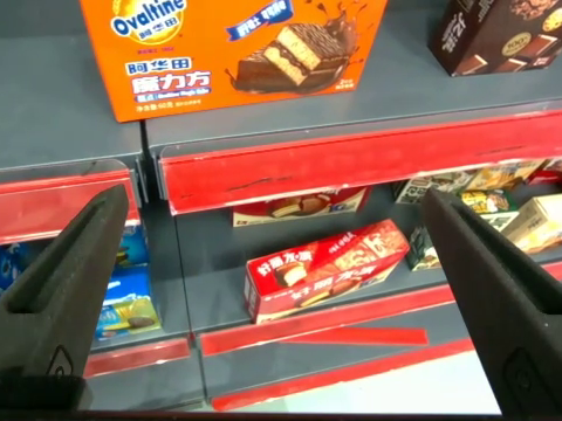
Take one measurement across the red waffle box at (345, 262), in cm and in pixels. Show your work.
Real span ≈ 25.8 cm
Endpoints: (244, 296), (406, 242)
Apparent span = √((406 - 244)² + (296 - 242)²) = 171 px
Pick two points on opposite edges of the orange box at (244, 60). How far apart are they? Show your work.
Real span ≈ 17.4 cm
Endpoints: (97, 60), (365, 60)
Apparent span = 365 - 97 = 268 px
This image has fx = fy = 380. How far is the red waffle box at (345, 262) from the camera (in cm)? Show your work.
Distance = focal length · real span / apparent span = 380 · 25.8 / 171 = 57.3 cm
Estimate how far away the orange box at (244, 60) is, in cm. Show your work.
Distance = focal length · real span / apparent span = 380 · 17.4 / 268 = 24.7 cm
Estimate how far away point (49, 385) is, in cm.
6.2
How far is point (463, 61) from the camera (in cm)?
28.7
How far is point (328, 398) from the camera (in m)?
1.01
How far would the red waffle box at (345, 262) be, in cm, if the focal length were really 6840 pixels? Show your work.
Distance = focal length · real span / apparent span = 6840 · 25.8 / 171 = 1032.0 cm
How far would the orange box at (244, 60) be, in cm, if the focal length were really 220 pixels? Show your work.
Distance = focal length · real span / apparent span = 220 · 17.4 / 268 = 14.3 cm
